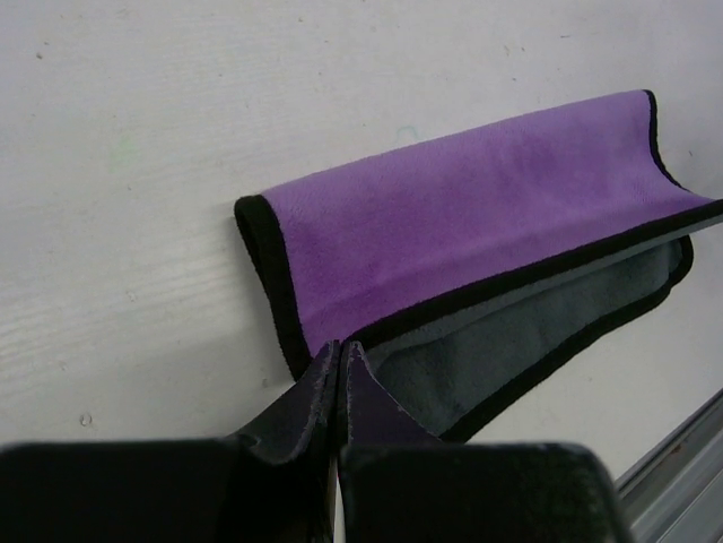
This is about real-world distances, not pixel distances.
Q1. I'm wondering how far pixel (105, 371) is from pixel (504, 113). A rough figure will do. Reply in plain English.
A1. Roughly 25 cm in a straight line.

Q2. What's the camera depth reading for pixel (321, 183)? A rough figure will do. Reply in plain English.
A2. That's 19 cm.

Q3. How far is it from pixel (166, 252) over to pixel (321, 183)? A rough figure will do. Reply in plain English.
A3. roughly 7 cm

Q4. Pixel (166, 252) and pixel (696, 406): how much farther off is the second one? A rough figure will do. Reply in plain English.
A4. It's 11 cm deeper.

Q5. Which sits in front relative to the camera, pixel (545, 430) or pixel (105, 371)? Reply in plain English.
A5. Pixel (105, 371) is closer to the camera.

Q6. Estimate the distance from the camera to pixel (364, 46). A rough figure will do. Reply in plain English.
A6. It's roughly 24 cm from the lens.

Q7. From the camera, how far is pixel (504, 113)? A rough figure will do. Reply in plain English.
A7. 27 cm or so.

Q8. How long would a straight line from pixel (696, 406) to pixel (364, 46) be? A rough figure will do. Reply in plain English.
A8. The distance is about 31 cm.

